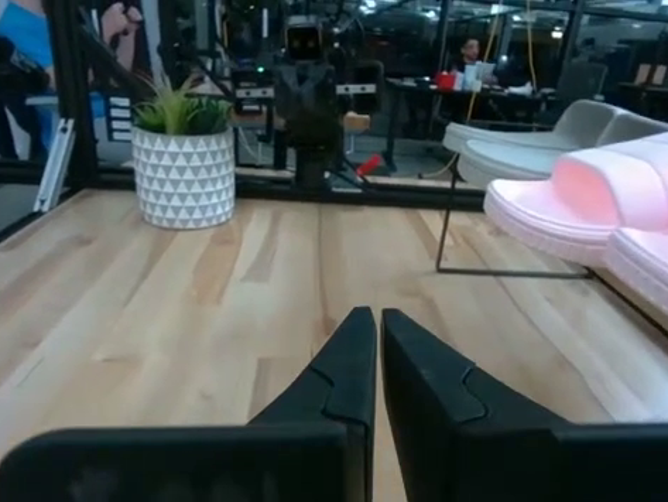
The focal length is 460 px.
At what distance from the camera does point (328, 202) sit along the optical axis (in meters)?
0.765

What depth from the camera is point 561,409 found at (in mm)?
352

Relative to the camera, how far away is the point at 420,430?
7.7cm

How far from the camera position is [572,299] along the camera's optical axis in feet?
1.705

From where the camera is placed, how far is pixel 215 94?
60.5 centimetres

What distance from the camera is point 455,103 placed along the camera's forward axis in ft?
14.536

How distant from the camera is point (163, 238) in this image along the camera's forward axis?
588 millimetres

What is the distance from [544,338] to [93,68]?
0.713 metres

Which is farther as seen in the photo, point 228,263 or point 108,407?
point 228,263

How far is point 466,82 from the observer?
4341 mm

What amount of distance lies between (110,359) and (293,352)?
0.472ft

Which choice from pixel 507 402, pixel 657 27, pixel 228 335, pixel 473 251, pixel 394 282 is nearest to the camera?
pixel 507 402

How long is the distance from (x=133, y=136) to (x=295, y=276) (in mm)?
281

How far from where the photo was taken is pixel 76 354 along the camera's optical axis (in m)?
0.370

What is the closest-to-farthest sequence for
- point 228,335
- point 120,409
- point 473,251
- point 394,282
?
point 120,409 → point 228,335 → point 394,282 → point 473,251

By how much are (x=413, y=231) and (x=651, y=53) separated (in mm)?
4442

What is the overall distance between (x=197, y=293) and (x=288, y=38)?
0.321 m

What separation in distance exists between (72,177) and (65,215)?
11.8 cm

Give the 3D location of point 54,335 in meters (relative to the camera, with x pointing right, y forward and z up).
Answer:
(-0.234, 0.389, -0.071)

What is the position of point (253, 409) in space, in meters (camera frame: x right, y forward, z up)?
(-0.057, 0.330, -0.113)

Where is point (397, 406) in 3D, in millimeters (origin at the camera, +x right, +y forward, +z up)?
(13, 91, -31)

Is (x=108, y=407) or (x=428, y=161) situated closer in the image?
(x=108, y=407)

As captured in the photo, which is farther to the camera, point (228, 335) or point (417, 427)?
point (228, 335)
